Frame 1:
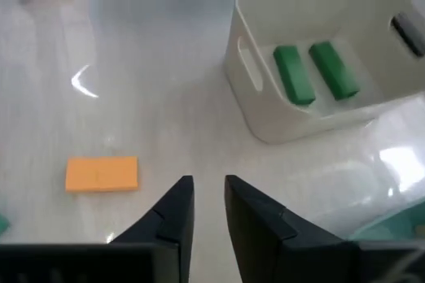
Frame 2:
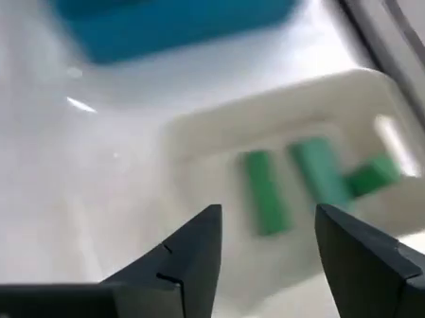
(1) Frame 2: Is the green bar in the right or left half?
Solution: Right
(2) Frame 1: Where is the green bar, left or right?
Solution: Right
